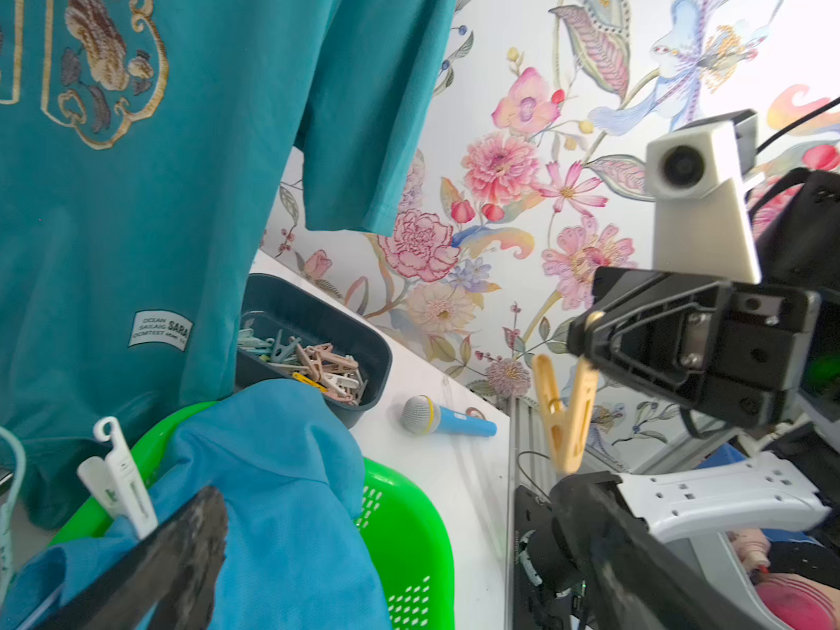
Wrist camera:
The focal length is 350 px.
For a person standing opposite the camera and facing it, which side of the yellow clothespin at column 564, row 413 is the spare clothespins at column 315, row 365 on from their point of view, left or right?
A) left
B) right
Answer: B) right
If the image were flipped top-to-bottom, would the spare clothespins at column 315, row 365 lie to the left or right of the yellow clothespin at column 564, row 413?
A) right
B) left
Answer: B) left
